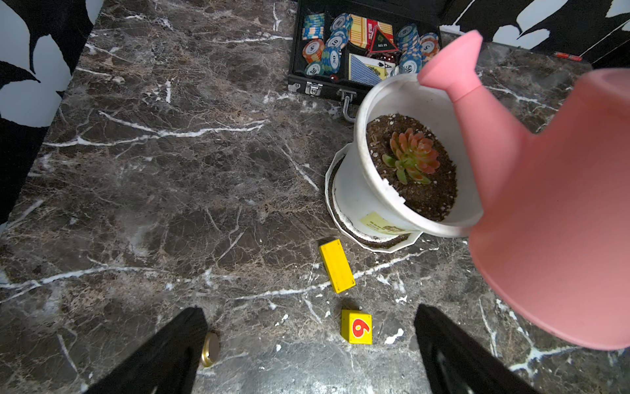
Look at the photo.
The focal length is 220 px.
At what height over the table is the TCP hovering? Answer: Roughly 20.2 cm.
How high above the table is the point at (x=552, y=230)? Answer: Roughly 21.5 cm.
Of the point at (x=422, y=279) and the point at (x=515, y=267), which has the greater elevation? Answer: The point at (x=515, y=267).
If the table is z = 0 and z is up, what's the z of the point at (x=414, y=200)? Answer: Roughly 9.1 cm.
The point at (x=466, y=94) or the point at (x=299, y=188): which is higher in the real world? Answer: The point at (x=466, y=94).
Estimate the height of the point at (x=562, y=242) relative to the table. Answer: Roughly 21.6 cm.
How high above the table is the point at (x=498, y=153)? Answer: Roughly 19.8 cm.
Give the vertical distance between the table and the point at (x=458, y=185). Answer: Roughly 9.0 cm.
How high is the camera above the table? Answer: Roughly 30.7 cm.
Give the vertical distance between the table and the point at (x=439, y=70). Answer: Roughly 20.6 cm.
